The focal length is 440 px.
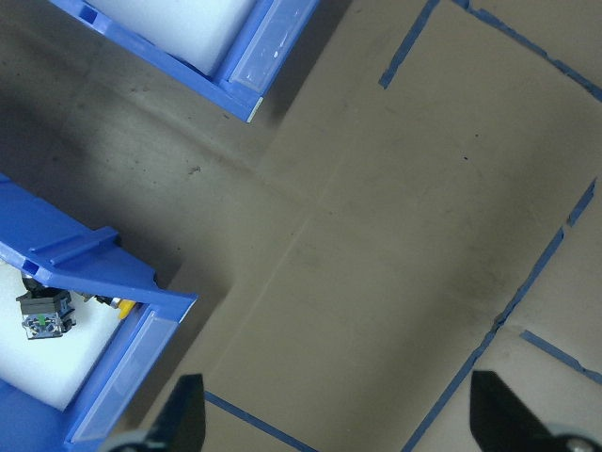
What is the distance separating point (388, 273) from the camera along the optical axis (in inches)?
17.91

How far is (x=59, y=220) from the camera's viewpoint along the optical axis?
1.365 ft

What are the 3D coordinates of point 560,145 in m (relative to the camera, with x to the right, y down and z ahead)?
(0.255, -0.080, 0.433)

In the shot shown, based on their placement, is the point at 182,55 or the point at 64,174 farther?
the point at 64,174

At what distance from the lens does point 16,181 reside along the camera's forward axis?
438mm

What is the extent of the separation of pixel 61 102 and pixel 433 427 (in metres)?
0.519

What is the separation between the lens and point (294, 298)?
1.507 feet

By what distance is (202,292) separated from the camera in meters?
0.458

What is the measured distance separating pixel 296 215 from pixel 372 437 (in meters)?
0.265

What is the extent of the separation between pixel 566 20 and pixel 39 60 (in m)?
0.509

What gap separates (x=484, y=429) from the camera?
0.134 metres

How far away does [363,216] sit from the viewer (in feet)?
1.458

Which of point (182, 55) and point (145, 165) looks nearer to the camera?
point (182, 55)

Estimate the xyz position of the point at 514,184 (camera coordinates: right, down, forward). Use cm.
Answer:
(21.2, -4.2, 43.9)

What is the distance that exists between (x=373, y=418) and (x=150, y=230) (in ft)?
1.039

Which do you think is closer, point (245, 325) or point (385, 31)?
point (385, 31)

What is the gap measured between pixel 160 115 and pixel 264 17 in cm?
14.6

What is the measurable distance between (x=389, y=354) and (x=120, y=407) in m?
0.275

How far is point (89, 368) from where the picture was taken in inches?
17.54

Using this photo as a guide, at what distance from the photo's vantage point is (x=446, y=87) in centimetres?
42.3

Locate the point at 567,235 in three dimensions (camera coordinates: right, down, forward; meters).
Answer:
(0.271, 0.011, 0.448)
